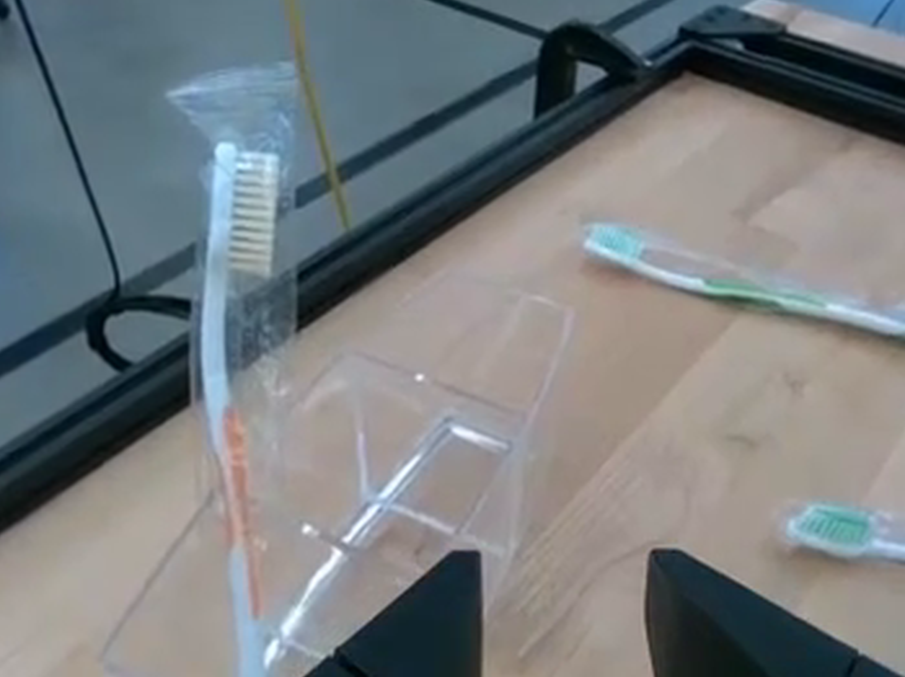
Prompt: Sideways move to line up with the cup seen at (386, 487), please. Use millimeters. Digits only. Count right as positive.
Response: -50

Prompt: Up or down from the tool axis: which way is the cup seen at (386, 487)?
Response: down

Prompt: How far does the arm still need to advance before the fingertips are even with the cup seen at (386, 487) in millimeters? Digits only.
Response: 214

